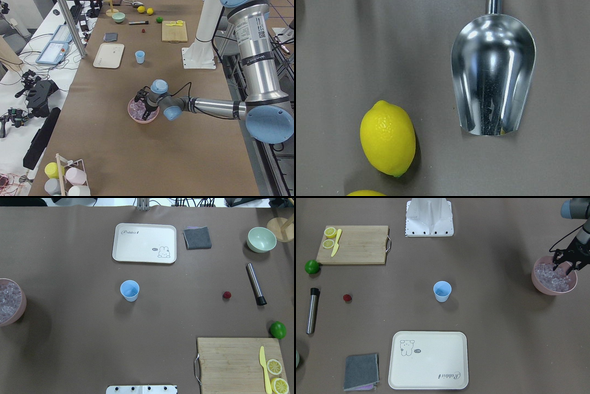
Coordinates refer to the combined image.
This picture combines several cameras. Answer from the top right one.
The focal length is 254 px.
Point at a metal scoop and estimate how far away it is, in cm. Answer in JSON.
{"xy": [494, 76], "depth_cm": 30.2}
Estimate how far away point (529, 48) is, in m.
0.293
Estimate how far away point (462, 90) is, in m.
0.315
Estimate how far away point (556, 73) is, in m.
0.327
